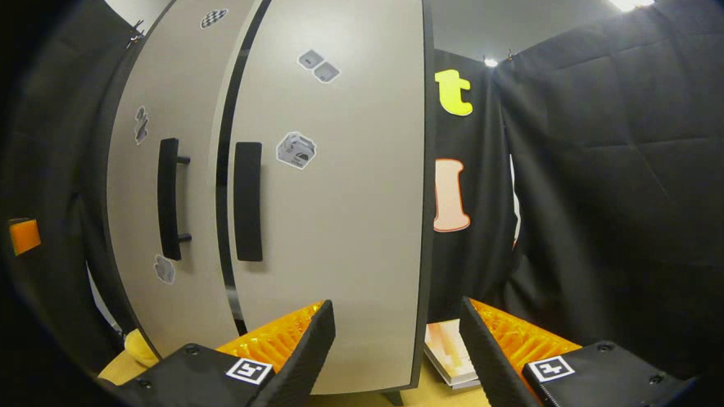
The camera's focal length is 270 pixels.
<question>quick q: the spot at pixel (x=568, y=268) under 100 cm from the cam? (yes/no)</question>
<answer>yes</answer>
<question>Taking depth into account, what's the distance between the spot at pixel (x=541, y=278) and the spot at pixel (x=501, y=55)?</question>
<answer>About 128.3 cm, straight-line.</answer>
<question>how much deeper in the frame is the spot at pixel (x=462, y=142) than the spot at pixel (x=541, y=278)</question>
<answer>Around 21.8 cm deeper.</answer>
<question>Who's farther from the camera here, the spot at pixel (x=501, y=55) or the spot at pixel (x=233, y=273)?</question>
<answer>The spot at pixel (x=501, y=55), it's more distant.</answer>
